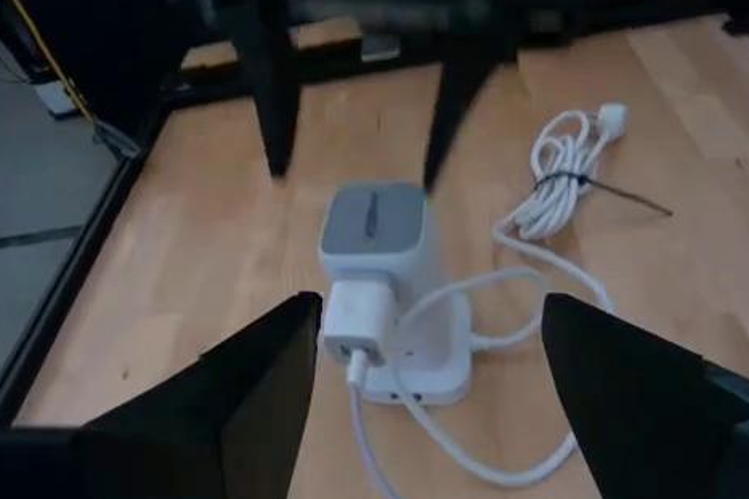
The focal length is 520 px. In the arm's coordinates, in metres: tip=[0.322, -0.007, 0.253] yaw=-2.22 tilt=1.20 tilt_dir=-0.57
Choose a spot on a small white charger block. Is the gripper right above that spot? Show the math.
Small white charger block: at (380, 235)
Going straight down, the gripper lands: below the image
Error right in the image ≈ -0.029 m
Error up in the image ≈ 0.135 m
Image right, in the arm's axes = (cos(yaw), sin(yaw)) = (cos(-2.22), sin(-2.22)) = (-0.605, -0.797)
Image up, in the arm's axes = (-sin(yaw), cos(yaw)) = (0.797, -0.605)
Move = error right × image right + error up × image up = -0.029 × (-0.605, -0.797) + 0.135 × (0.797, -0.605) = (0.125, -0.059) m
Goal = tip + move = (0.322, -0.007) + (0.125, -0.059) = (0.447, -0.066) m
Length of the move = √(0.125² + (-0.059)²) = 0.138 m
Lined up (within 0.02 m)? 0.138 ≥ 0.02, so no
